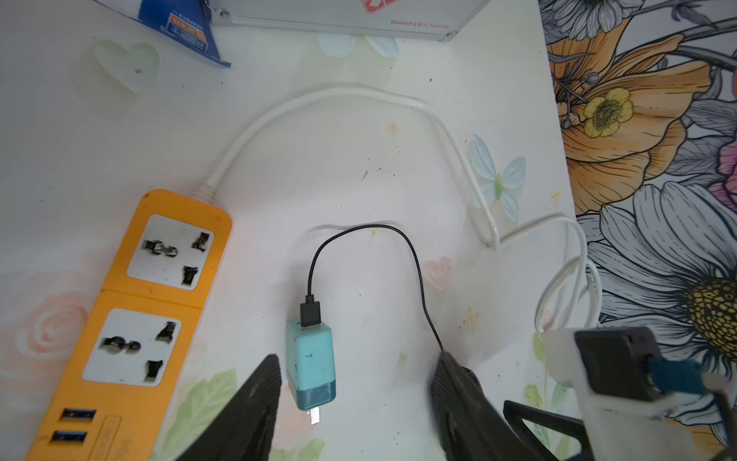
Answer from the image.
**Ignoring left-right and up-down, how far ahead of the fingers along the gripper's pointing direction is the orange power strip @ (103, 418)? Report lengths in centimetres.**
1.4 centimetres

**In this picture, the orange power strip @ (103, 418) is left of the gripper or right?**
Left

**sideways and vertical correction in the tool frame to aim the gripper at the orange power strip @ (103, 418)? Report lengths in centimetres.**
13.2 centimetres left, 5.6 centimetres down

